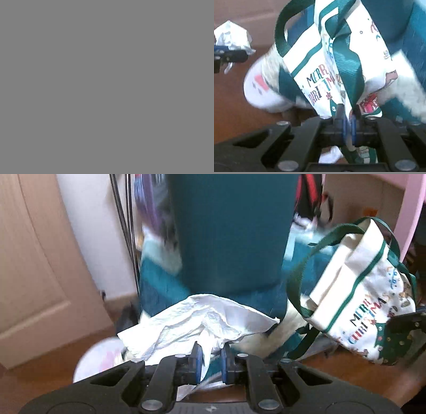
Input: The spot at (227, 41) — depth (millimeters)? Use a full sentence.
Output: The range from the camera to the spot at (227, 41) is 264 mm.
Input: The spot at (256, 14): more than 1800 mm from the lens or not? (Y/N)
Output: N
Input: Compare the depth of the spot at (313, 74) and the spot at (371, 106); which is closer to the camera? Use a full sentence.
Output: Between the spot at (371, 106) and the spot at (313, 74), the nearer to the camera turns out to be the spot at (371, 106).
Input: Guess how far the spot at (331, 37) is from the lens. Answer in millimeters. Use a full sentence.
Output: The range from the camera to the spot at (331, 37) is 131 mm.
Input: Can you tell if the spot at (352, 16) is more than 300 mm away from the camera? (Y/N)
Output: N
Input: Estimate the camera's range to the spot at (411, 133). Answer in millimeters. Use a full sentence.
Output: The spot at (411, 133) lies at roughly 80 mm from the camera.
